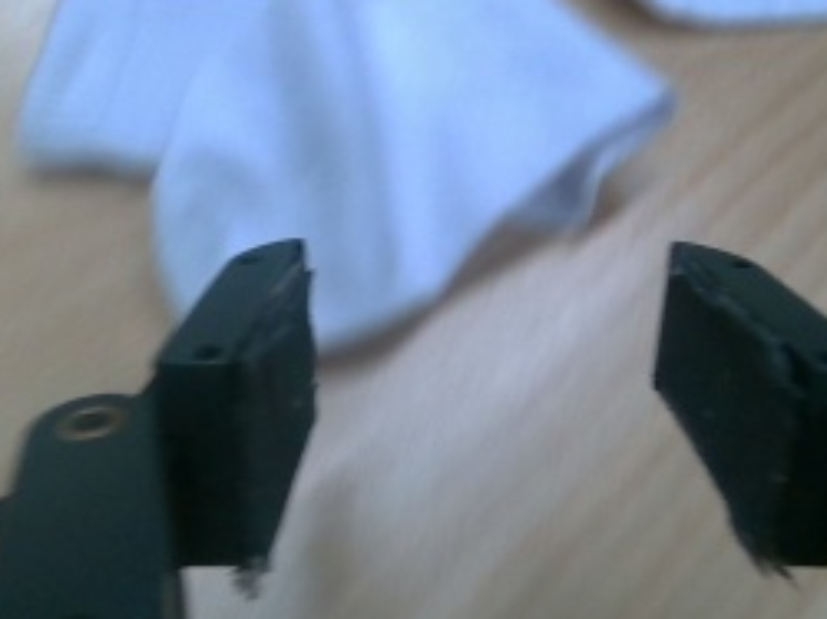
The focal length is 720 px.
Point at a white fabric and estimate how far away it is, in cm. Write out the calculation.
Location: (368, 117)
Opposite edges: (96, 168), (669, 112)
Size in the image = √((669 − 96)² + (168 − 112)²) = 576 px
True size ≈ 13.9 cm
Distance = focal length × true size ÷ size in the image = 720 × 13.9 ÷ 576 = 17.4 cm
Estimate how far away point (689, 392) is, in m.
0.098
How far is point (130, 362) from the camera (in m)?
0.151
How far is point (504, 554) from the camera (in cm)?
13.8
